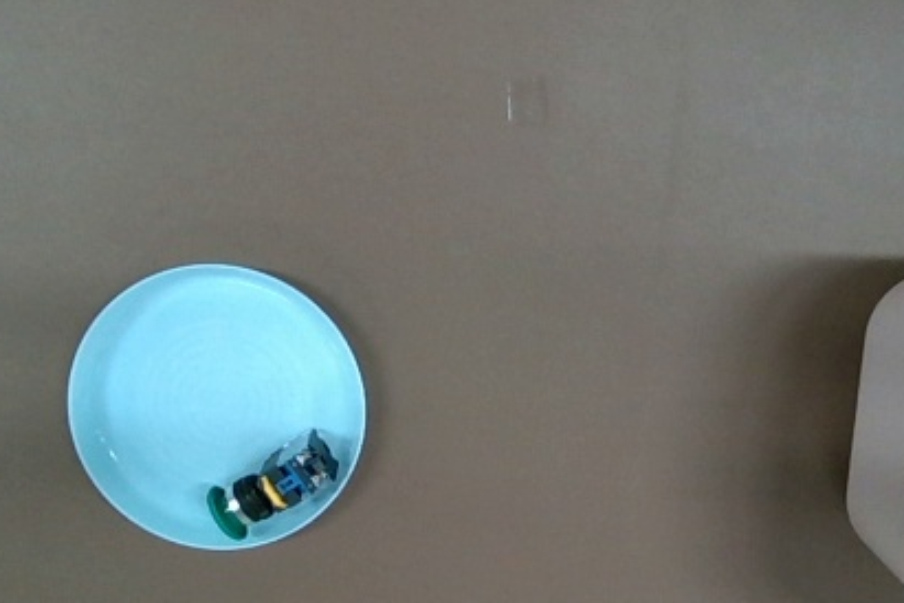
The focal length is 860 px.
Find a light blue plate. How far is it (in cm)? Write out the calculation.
Pixel: (210, 362)
Opposite edges: (69, 407), (366, 407)
Size in the image = 366 - 69 = 297 px
True size: about 18.7 cm
Distance from the camera = focal length * true size / size in the image = 860 * 18.7 / 297 = 54.1 cm
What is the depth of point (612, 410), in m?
0.57
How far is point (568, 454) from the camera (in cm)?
57.0
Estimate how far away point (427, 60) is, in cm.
51.9
